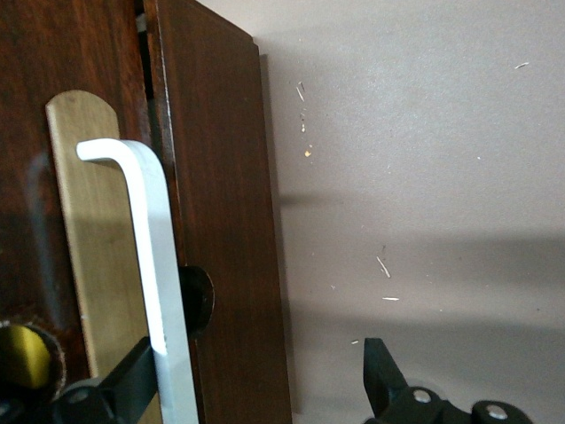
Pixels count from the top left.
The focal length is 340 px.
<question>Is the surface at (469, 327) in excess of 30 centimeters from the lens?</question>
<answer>No</answer>
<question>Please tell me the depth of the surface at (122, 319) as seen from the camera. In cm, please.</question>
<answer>14.9 centimeters</answer>
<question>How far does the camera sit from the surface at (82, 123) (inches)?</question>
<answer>5.4 inches</answer>
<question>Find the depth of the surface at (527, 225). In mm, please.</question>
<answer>204 millimeters</answer>
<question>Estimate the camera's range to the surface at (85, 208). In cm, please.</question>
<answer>13.7 centimeters</answer>
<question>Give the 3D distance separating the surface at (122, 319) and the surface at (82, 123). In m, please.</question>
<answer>0.084 meters</answer>
